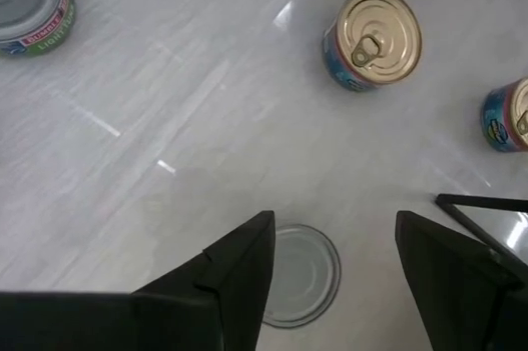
how much do we shift the wrist sideways to center the fingers on the silver tin at (299, 287)
(Unit: cm) left by 1.6
Along the gripper's pointing direction, how far is the fingertip plane from the silver tin at (299, 287), in cm? 12.2
I'd like to know the vertical offset, gripper frame, from my fingers' line to the silver tin at (299, 287). (Unit: cm) down by 12.3
